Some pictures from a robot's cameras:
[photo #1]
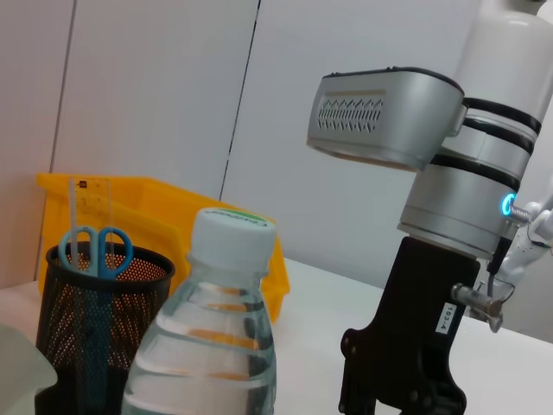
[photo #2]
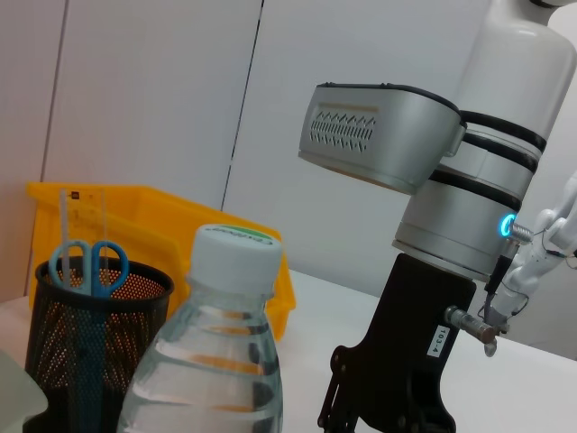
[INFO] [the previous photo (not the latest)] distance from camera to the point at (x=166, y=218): 22.8in
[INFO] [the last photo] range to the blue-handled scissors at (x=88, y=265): 14.2in
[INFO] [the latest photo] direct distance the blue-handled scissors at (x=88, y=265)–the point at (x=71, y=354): 2.5in
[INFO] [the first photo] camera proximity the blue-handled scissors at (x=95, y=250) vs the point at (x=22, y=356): the point at (x=22, y=356)
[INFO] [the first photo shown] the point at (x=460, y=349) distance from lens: 24.7in
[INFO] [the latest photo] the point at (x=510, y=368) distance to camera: 25.4in
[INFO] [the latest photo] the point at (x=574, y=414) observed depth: 21.9in
